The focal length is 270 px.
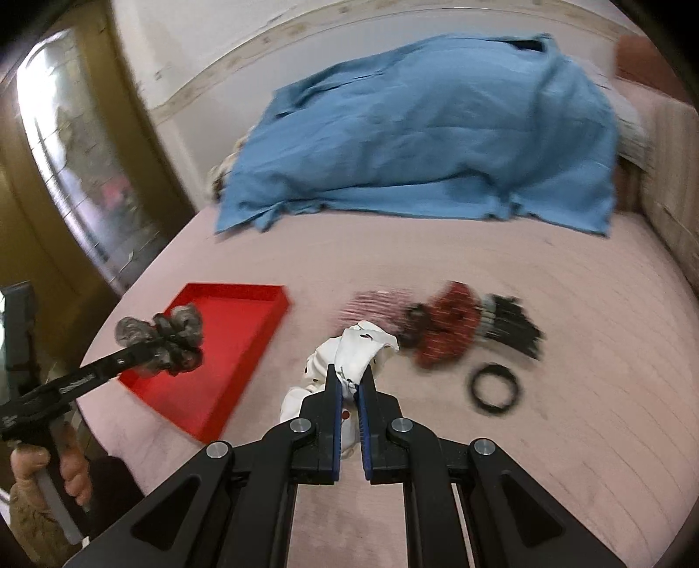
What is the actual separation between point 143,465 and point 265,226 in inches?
20.84

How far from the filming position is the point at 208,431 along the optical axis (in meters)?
0.233

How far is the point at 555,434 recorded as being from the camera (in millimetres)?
168

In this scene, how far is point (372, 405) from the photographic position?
90mm

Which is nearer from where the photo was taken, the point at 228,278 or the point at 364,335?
the point at 364,335

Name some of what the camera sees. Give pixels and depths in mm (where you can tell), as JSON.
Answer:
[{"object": "white scrunchie", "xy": [358, 350], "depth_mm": 125}, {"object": "bed", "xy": [568, 437]}, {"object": "red scrunchie", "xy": [446, 328], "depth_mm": 247}]

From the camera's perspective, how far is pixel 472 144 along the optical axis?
0.387 metres

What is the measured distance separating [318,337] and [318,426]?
0.251m

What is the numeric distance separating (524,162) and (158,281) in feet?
2.896

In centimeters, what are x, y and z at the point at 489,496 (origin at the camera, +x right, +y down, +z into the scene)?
(3.5, 4.8, 4.6)

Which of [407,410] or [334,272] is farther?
[334,272]

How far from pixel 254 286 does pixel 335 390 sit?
0.317m

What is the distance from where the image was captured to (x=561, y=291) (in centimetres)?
27.1

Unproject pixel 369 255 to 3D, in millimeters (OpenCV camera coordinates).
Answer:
(39, -73, 423)

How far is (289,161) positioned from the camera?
1.815 feet

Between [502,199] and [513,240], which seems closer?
[513,240]

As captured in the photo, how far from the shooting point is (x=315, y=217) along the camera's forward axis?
56.8cm

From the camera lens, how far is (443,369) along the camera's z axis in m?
0.259
